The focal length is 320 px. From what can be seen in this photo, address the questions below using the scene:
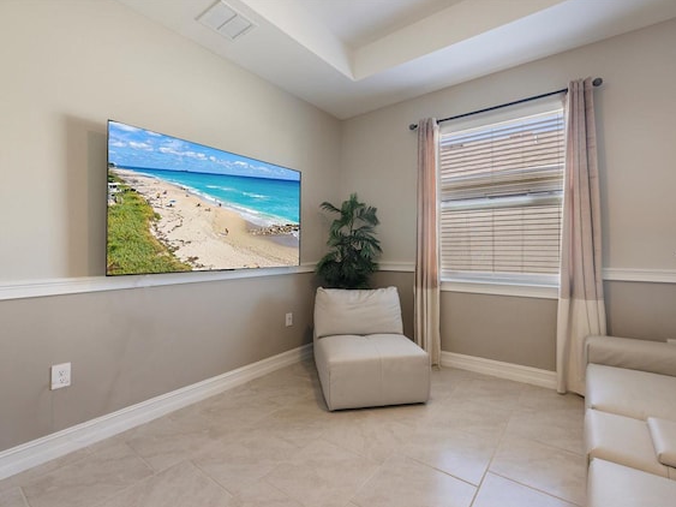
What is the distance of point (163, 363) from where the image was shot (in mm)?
2147

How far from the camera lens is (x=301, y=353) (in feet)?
10.4

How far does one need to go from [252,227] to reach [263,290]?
60 cm

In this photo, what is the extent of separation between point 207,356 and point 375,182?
2318 mm

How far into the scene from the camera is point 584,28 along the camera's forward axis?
219 cm

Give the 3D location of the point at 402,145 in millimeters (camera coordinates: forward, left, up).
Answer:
(3254, -659, 1094)

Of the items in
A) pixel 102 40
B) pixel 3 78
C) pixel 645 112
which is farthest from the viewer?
pixel 645 112

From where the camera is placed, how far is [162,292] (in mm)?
2142

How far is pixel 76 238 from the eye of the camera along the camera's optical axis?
177 centimetres

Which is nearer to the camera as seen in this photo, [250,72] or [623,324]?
[623,324]

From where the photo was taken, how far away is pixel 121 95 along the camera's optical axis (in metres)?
1.94

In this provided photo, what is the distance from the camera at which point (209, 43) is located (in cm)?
232

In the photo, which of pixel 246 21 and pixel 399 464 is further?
pixel 246 21

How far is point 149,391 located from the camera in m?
2.07

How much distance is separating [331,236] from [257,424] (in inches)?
70.6

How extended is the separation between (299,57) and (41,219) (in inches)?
79.1

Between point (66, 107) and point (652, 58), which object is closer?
point (66, 107)

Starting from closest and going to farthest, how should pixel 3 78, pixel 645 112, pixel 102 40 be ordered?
pixel 3 78 < pixel 102 40 < pixel 645 112

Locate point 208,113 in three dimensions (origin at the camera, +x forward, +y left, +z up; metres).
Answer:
(2.40, 0.98, 1.05)

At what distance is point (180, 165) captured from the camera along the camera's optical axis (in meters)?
2.06

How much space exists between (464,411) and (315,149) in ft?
8.82

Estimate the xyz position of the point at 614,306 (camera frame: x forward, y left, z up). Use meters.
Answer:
(2.29, -1.97, -0.38)

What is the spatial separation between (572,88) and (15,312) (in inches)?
147
